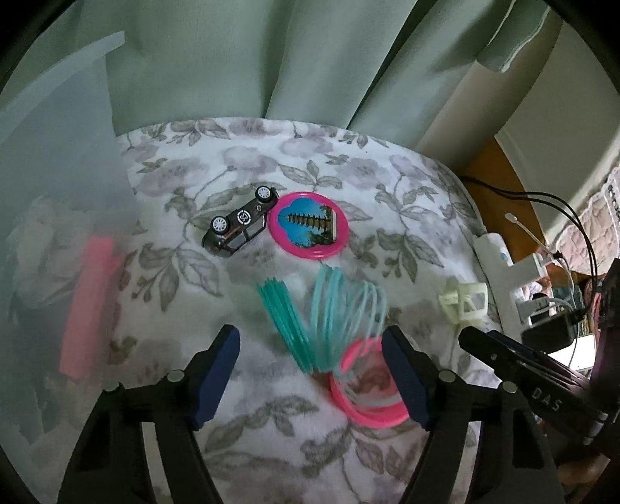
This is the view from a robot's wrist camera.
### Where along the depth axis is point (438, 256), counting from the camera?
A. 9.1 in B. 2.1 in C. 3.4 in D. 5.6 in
A

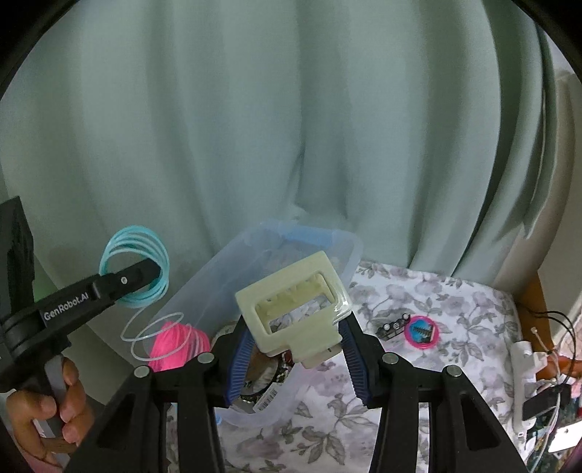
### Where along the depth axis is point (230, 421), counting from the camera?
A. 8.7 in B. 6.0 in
B

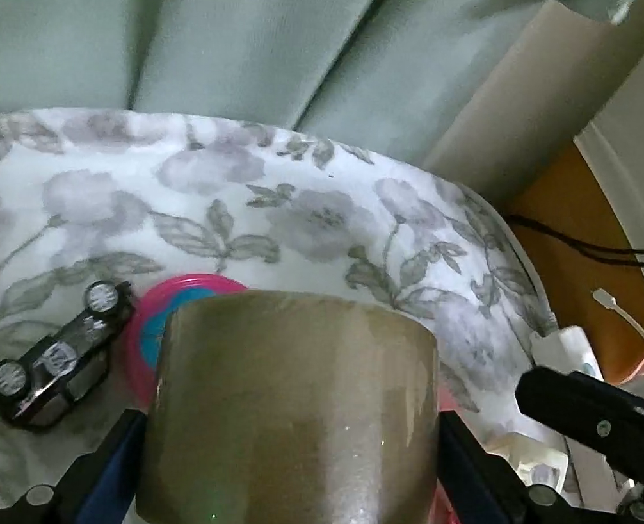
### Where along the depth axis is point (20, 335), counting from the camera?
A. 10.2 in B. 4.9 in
B

